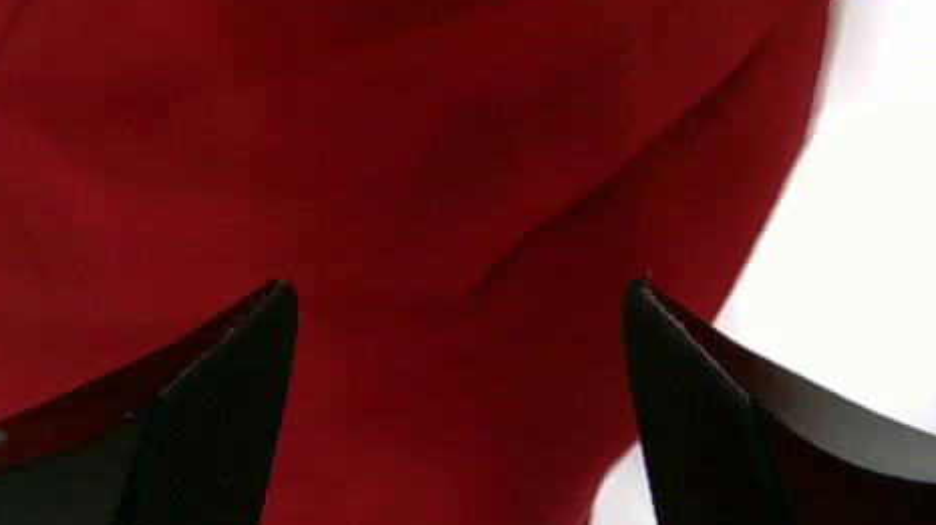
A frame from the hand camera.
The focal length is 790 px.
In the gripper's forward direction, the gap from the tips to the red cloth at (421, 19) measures 0.07 m.
